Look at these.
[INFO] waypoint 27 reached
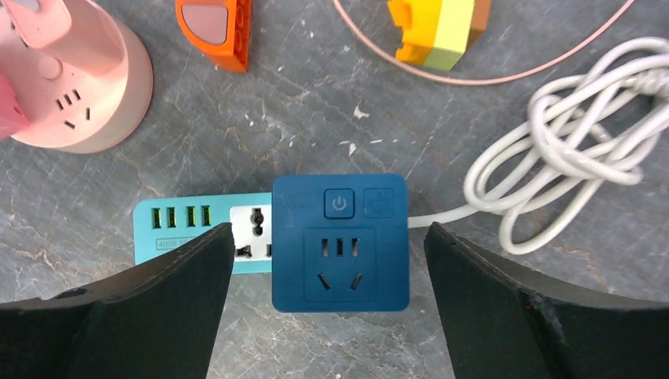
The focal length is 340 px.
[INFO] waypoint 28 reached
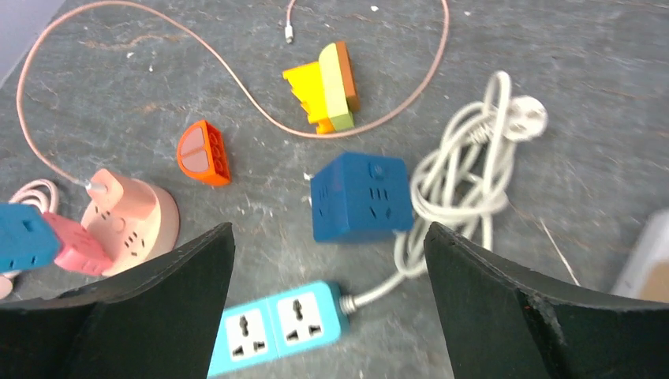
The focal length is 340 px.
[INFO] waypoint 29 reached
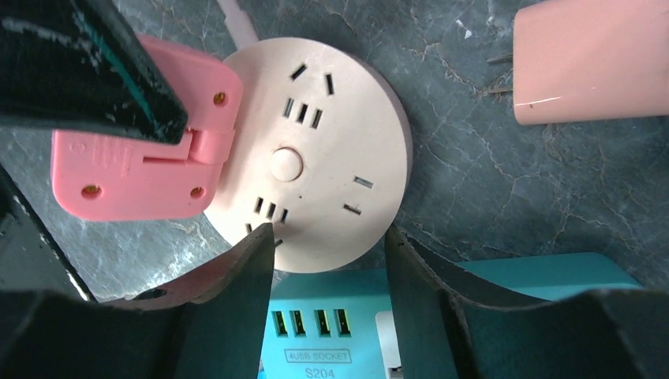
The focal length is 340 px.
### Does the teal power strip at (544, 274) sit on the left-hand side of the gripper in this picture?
no

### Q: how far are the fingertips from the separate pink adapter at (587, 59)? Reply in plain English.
Distance is 4.3 inches.

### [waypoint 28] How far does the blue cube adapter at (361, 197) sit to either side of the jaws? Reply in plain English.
0.9 inches to the right, roughly.

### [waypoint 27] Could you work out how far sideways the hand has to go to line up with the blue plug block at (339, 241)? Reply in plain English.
0.2 inches to the right, approximately.

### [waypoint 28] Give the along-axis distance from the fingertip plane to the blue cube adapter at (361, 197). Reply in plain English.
Around 2.8 inches to go.

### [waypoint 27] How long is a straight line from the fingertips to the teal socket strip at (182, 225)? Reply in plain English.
4.3 inches from the fingertips.

